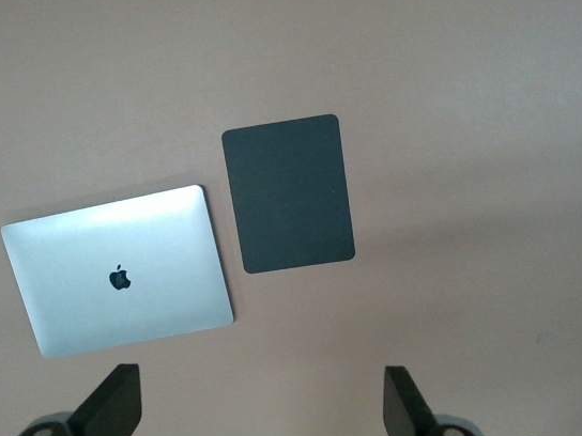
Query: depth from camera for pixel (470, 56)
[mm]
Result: 569 millimetres.
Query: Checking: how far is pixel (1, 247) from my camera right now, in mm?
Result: 606 millimetres.
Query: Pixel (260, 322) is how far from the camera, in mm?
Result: 620 millimetres.
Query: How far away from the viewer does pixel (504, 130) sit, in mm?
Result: 582 millimetres.
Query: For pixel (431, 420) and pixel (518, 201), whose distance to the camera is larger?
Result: Pixel (518, 201).
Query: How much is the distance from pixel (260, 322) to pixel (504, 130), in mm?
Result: 445 millimetres.
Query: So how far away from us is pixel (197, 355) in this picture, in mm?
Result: 628 millimetres.
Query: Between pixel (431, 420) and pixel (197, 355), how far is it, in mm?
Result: 565 millimetres.
